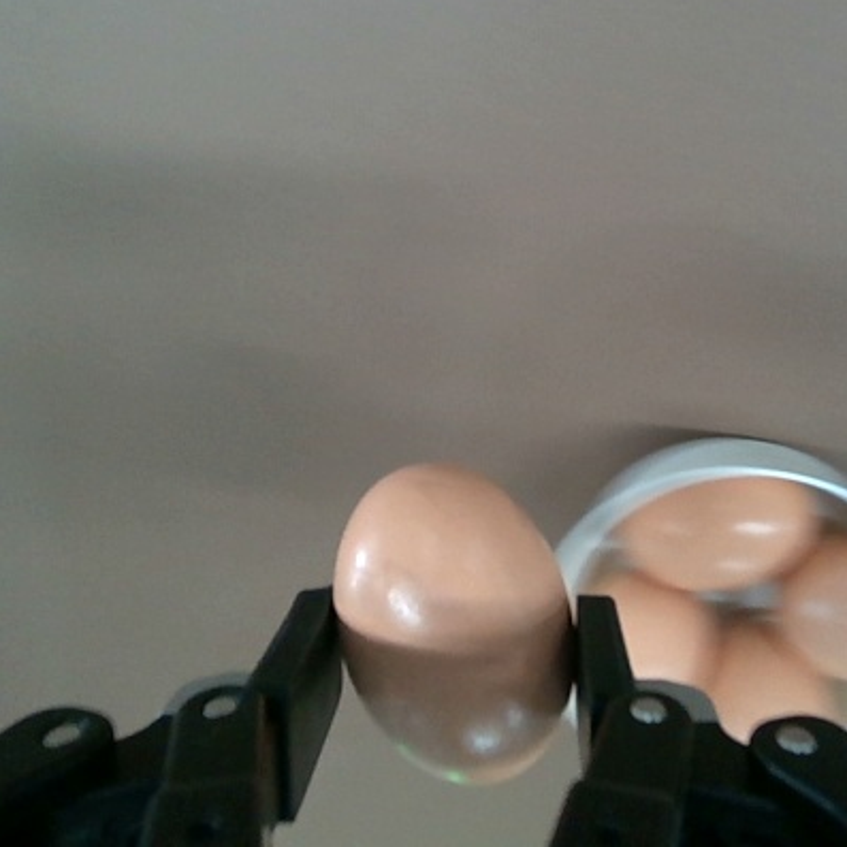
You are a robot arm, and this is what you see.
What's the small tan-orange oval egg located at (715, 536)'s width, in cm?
3.4 centimeters
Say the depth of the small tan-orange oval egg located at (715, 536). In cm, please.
24.3 centimeters
